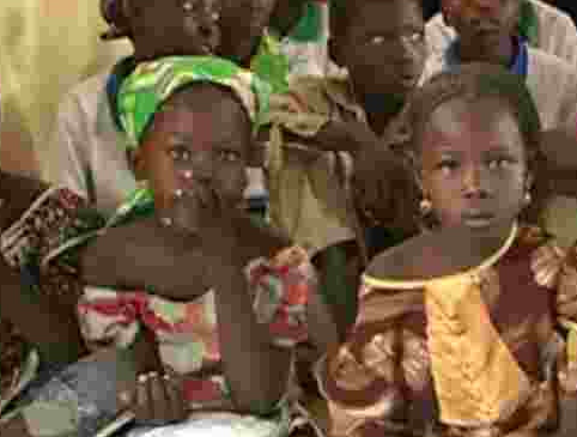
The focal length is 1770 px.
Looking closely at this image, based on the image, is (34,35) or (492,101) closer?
(492,101)

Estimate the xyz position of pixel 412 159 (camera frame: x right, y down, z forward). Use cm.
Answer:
(15, -7, 212)

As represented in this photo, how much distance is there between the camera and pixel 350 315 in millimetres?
2757

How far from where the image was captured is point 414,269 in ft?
6.56

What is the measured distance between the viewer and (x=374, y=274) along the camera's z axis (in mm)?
2015

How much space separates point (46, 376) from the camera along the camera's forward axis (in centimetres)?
230

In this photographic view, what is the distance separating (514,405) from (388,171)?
780mm

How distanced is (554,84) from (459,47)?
180 millimetres

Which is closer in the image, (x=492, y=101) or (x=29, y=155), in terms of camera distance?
(x=492, y=101)

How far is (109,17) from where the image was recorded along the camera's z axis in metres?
2.87

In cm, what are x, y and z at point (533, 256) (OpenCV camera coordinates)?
(28, 4, 201)

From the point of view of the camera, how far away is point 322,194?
9.09 feet

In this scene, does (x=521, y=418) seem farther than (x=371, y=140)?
No

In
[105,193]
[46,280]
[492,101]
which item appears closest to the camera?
[492,101]

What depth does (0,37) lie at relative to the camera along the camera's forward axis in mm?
3120

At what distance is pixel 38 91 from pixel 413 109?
1373 mm

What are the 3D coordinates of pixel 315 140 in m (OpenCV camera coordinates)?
(0.04, -0.12, 2.73)

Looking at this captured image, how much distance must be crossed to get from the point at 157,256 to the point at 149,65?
242 millimetres

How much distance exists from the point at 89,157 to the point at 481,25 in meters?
0.68

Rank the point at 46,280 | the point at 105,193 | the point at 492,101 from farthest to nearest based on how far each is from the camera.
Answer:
the point at 105,193, the point at 46,280, the point at 492,101

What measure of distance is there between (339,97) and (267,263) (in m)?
0.68

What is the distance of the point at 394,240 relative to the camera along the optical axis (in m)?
2.83

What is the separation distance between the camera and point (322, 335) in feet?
7.15
